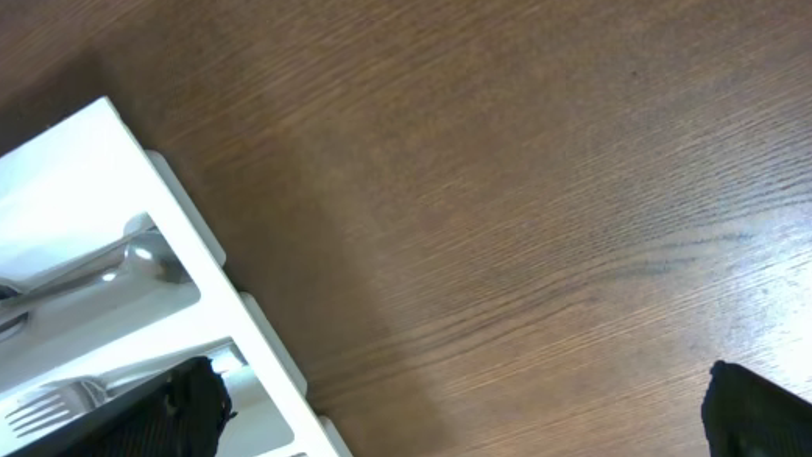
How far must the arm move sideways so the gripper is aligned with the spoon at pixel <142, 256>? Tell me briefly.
Something like 22.0 centimeters to the left.

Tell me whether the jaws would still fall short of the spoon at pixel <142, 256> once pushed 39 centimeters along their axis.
No.

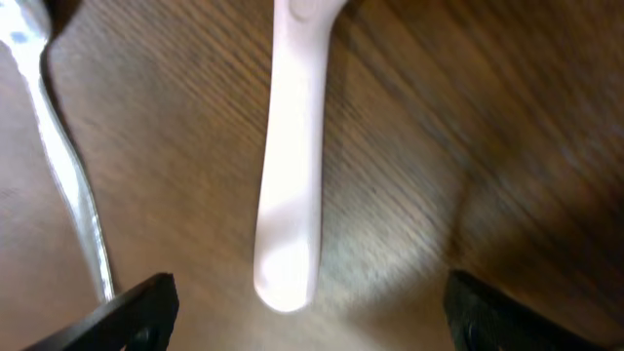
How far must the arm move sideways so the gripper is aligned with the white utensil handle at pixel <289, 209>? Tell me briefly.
Something like 0.6 centimeters to the left.

